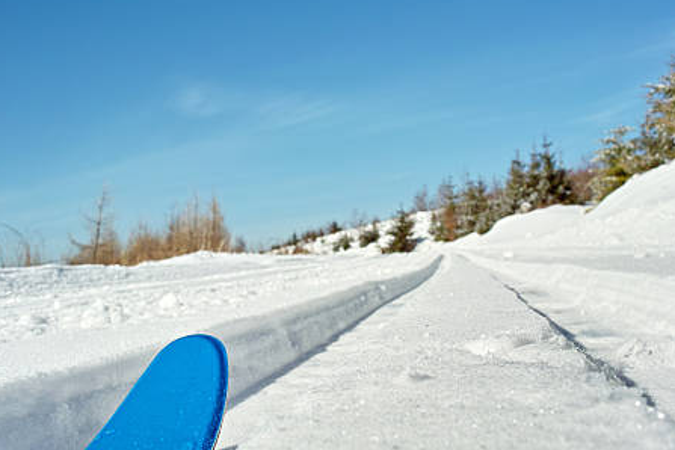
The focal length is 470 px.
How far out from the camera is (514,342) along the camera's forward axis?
120cm

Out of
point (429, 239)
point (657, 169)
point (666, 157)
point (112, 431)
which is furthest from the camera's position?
point (429, 239)

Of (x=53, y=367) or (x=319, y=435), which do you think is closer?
(x=319, y=435)

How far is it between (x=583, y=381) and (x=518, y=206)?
29806mm

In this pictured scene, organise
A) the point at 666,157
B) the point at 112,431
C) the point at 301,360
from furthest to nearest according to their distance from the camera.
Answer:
1. the point at 666,157
2. the point at 301,360
3. the point at 112,431

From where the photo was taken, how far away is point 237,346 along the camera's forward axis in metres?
1.47

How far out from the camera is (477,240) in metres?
22.5

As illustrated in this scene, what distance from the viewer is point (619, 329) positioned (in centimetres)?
173

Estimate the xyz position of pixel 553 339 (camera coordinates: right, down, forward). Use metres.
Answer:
(0.57, 0.30, 1.22)

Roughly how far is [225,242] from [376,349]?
10.3 meters

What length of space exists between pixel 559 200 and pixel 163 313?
90.7 feet

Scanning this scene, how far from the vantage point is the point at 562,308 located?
2.32 metres

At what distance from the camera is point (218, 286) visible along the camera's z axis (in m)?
3.82

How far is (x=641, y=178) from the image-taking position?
12.0m

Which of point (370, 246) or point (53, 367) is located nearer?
point (53, 367)

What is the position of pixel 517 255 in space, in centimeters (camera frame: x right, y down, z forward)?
(307, 53, 790)

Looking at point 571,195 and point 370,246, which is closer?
point 571,195

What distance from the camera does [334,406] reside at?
0.85m

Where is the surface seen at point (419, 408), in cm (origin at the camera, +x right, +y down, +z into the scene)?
(13, 29, 75)

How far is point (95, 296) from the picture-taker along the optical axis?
337 centimetres

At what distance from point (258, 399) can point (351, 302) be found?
4.34 feet

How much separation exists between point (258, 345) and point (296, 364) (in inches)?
5.6

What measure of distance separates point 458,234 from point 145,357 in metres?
34.7
